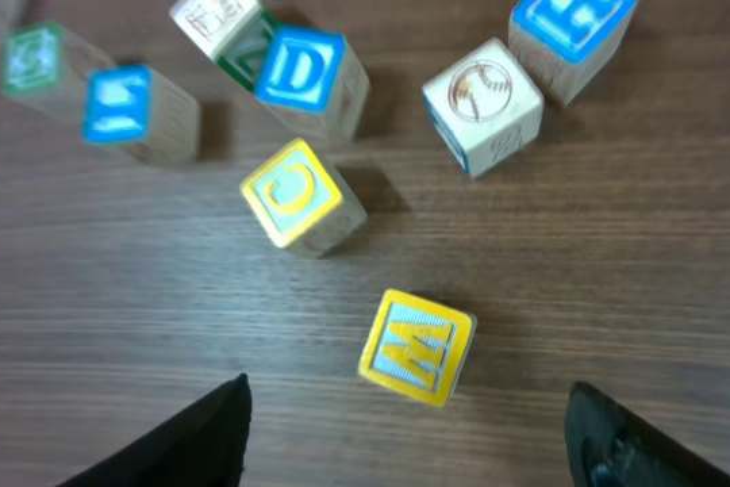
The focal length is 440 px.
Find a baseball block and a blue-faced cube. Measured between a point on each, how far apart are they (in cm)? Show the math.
Baseball block: pixel (483, 96), depth ≈ 14.4 cm
Blue-faced cube: pixel (314, 83), depth ≈ 15.7 cm
Difference in the image plane ≈ 5.9 cm
Depth difference = 15.7 − 14.4 = 1.3 cm
Straight-line distance = √(difference in the image plane² + depth difference²) = √(5.9² + 1.3²) = 6.0 cm
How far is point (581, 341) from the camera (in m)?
0.155
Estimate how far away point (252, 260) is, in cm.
18.6
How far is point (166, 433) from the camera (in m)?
0.067
